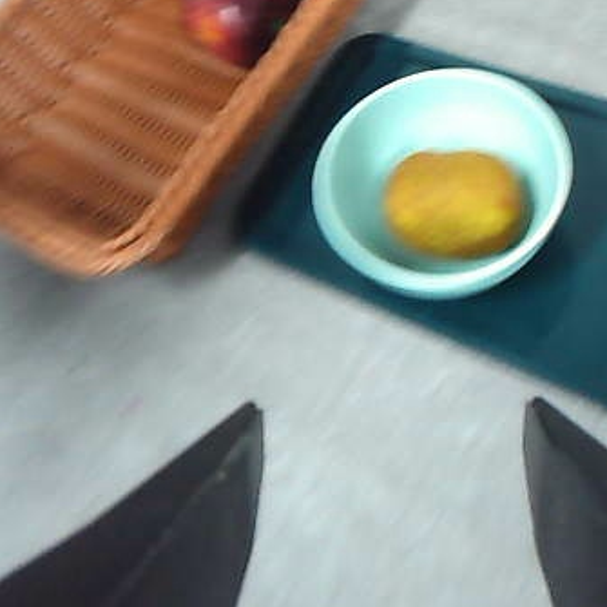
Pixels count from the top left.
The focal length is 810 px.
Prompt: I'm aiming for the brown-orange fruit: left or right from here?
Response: Right

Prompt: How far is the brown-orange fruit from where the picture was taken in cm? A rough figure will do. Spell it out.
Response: Forty centimetres

